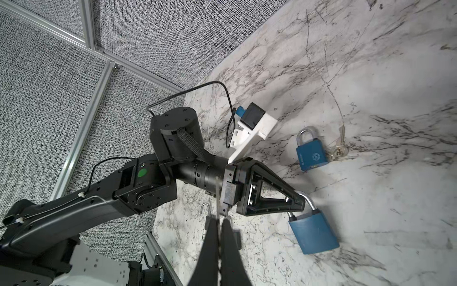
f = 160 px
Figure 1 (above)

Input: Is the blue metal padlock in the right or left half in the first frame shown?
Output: right
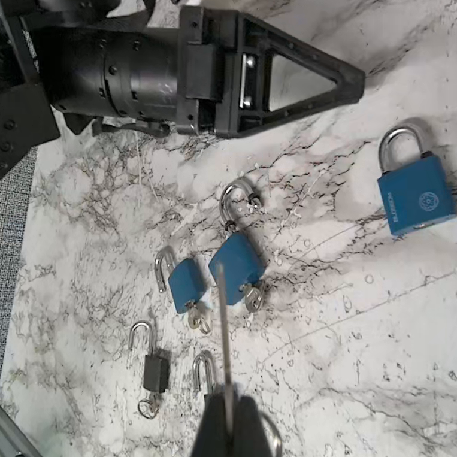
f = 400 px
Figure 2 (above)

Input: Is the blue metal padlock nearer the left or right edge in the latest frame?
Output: right
